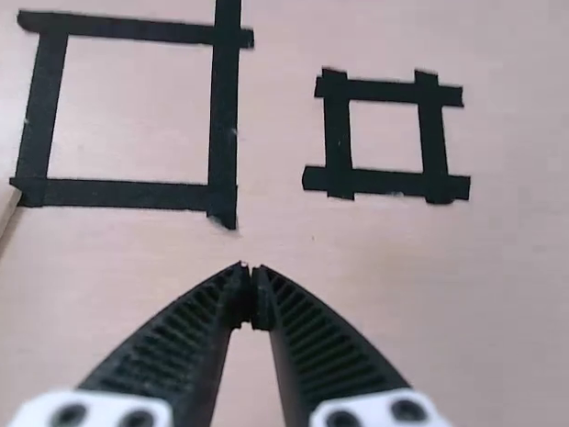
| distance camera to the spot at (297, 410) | 3.2 in |
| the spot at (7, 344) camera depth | 9.0 in |
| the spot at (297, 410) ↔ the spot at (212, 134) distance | 8.5 in |
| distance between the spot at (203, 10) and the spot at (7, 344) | 9.6 in |
